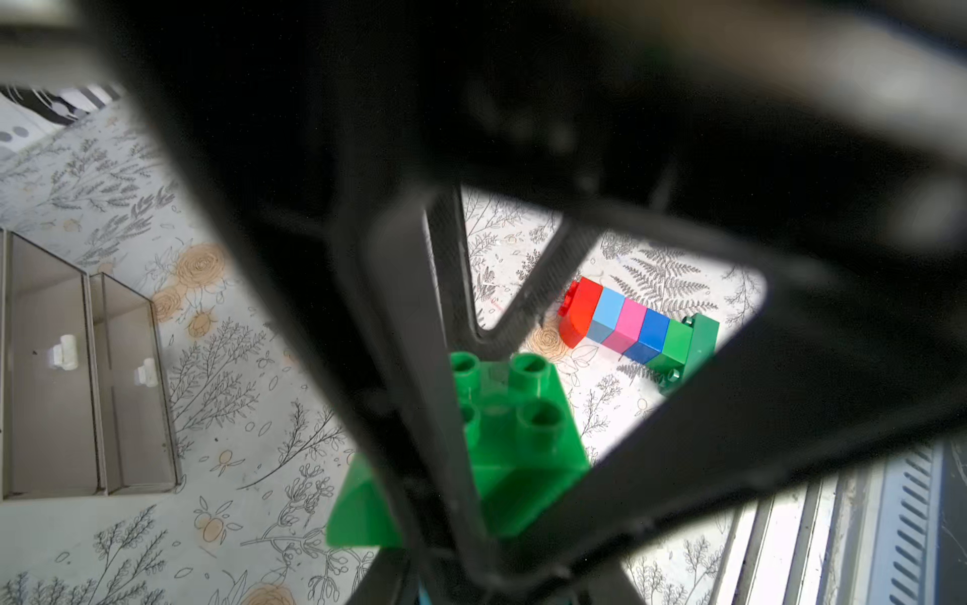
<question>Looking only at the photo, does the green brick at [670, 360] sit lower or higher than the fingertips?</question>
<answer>The green brick at [670, 360] is higher in the photo.</answer>
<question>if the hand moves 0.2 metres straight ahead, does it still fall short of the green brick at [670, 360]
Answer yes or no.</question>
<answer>no</answer>
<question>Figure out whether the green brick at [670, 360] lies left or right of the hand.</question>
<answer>Looks like right.</answer>
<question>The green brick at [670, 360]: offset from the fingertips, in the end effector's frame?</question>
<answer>You'd move 0.142 metres to the right, 0.069 metres down and 0.158 metres forward.</answer>
